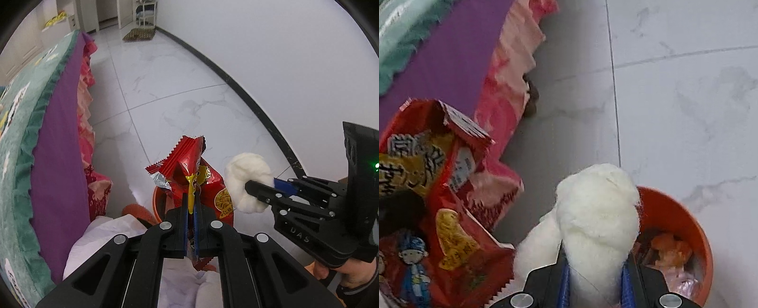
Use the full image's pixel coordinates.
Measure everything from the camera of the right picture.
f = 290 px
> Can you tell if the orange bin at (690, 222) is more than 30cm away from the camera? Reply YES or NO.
YES
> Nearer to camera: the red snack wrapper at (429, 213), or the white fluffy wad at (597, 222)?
the white fluffy wad
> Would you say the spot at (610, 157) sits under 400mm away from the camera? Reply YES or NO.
NO
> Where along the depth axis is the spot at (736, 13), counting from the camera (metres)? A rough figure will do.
0.88m
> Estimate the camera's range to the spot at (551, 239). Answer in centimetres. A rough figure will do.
13cm
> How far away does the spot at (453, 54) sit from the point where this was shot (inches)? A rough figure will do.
20in
